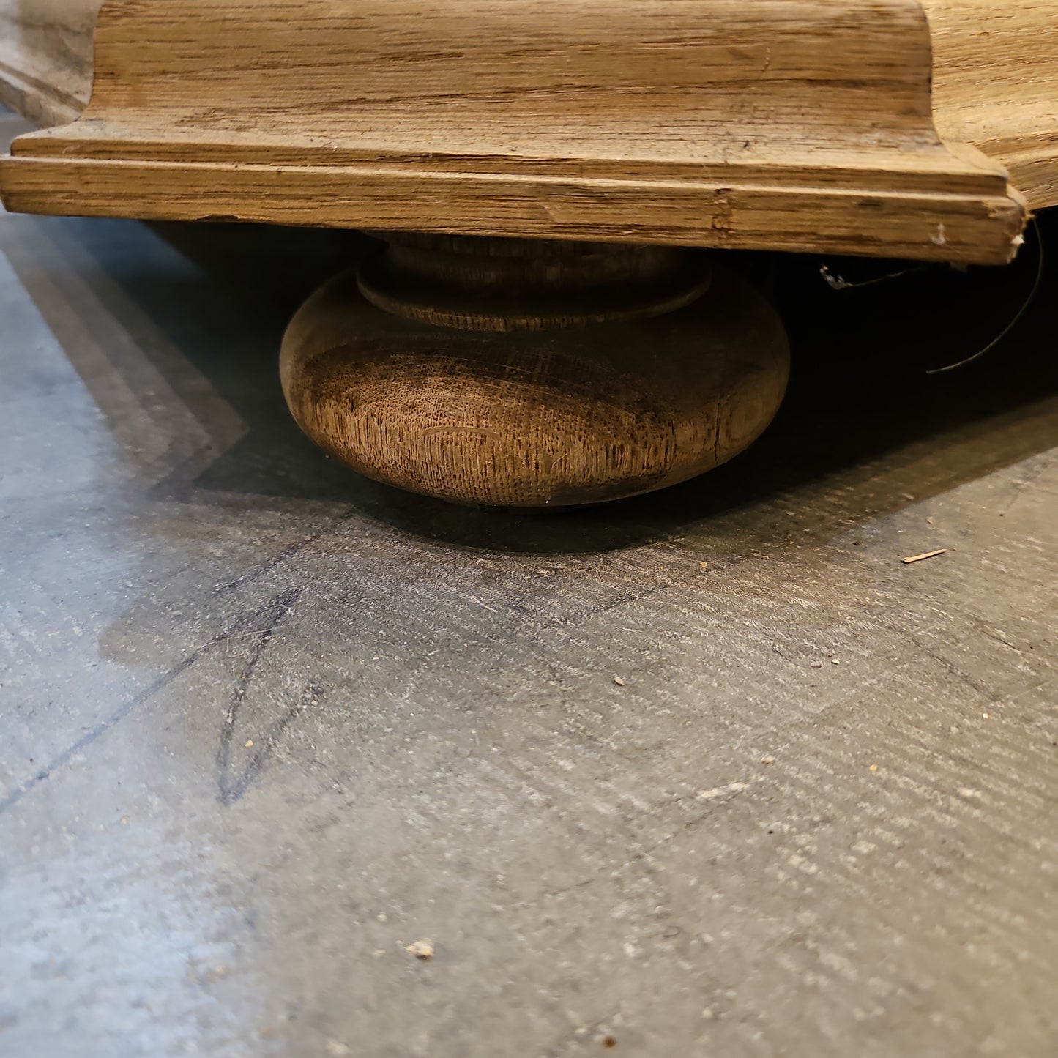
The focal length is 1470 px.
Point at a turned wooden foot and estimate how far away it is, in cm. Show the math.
Pixel: (535, 370)
Edges: (282, 370), (785, 370)
Size in pixels = 785 − 282 = 503 px
True size ≈ 11.4 cm
Distance = focal length × true size / size in pixels = 1470 × 11.4 / 503 = 33.3 cm
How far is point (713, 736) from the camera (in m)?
0.284
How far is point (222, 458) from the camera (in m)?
0.386
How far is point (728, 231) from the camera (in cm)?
28.1
